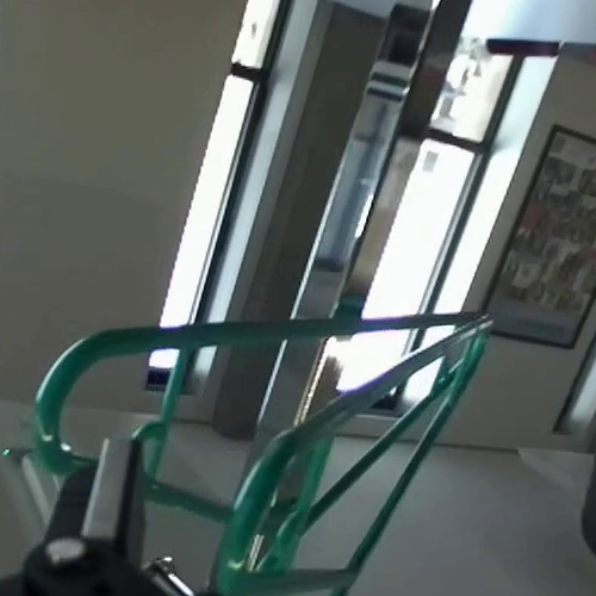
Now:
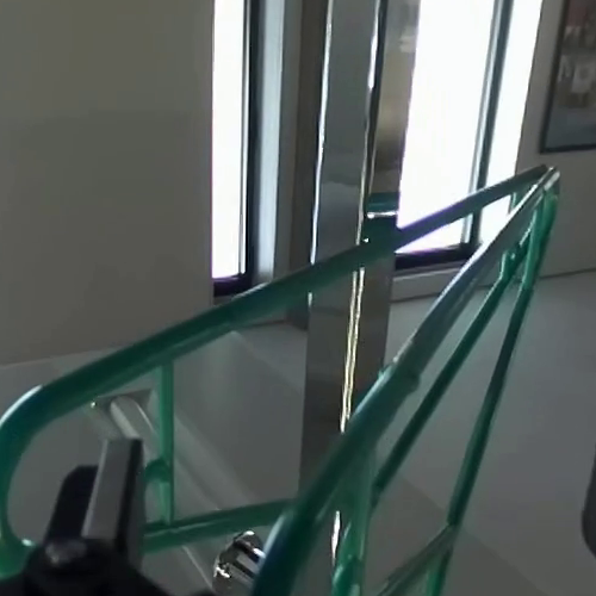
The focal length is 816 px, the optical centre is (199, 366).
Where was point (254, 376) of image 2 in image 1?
[167, 465]
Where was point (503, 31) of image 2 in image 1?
[464, 215]
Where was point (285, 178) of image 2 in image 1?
[241, 290]
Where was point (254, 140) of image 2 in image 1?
[221, 248]
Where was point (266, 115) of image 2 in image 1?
[237, 228]
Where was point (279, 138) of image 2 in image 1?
[244, 253]
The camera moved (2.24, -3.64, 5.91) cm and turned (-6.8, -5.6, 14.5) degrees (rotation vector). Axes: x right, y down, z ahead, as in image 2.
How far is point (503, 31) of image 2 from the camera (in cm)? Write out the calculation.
Match in image 1: (464, 215)
Lens distortion: small
Without the rotation = (464, 215) rotated by (6.8, 5.6, -14.5) degrees = (503, 28)
Shift in y = 28 - 31 = -3 px, too small to triangulate
Depth by eye: about 427.9 cm
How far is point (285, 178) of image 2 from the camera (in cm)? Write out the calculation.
Match in image 1: (241, 290)
Lens distortion: small
Without the rotation = (241, 290) rotated by (6.8, 5.6, -14.5) degrees = (289, 172)
Shift in y = 172 - 178 = -6 px, too small to triangulate
Depth by eye: about 381.8 cm
